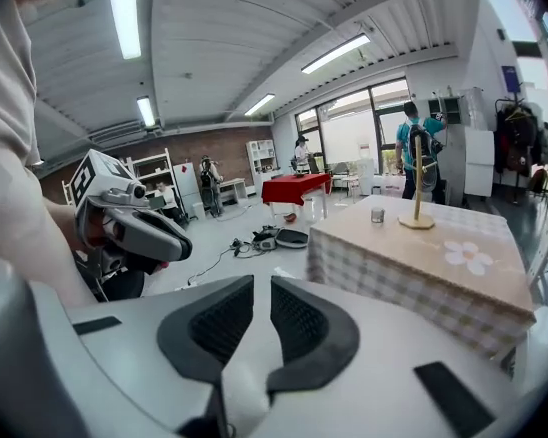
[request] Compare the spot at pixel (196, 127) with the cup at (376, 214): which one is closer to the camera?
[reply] the cup at (376, 214)
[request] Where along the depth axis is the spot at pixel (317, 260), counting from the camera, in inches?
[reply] approximately 28 in
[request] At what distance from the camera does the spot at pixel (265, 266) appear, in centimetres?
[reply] approximately 165 cm
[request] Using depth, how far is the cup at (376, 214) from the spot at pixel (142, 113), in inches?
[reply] approximately 144 in
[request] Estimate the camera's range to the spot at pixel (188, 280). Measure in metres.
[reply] approximately 1.52 m
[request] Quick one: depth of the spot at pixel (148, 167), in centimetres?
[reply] approximately 322 cm
